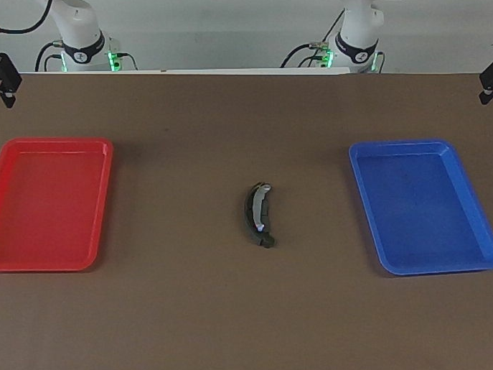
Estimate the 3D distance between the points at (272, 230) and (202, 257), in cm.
16.2
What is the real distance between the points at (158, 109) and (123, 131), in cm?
11.5
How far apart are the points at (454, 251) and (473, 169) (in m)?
0.242
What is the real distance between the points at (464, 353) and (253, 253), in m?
0.435
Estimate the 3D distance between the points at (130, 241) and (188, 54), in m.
1.239
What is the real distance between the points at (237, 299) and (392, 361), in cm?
30.7
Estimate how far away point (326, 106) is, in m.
1.184
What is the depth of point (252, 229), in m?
0.948
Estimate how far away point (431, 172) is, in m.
1.059
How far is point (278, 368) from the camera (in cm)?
80.6
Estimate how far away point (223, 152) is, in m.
1.091
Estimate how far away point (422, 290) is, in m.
0.896
